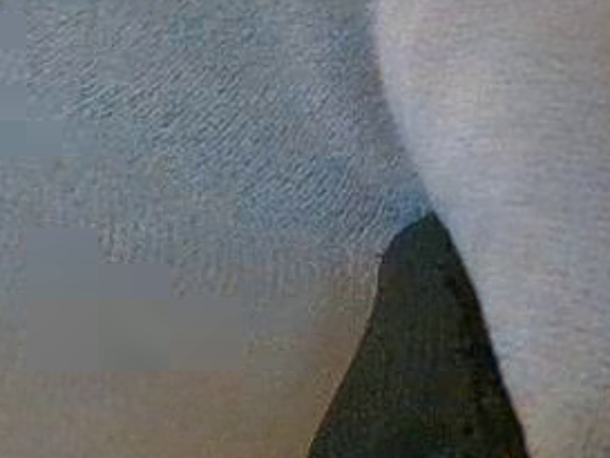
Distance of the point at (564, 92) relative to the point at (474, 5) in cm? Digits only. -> 1.6
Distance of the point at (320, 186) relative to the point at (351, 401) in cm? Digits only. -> 3.7
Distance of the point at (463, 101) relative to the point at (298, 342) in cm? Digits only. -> 3.6
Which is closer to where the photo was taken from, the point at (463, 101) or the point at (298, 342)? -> point at (463, 101)
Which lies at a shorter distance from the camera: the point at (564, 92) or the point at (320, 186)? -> point at (564, 92)
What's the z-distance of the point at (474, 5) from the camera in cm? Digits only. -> 8.1
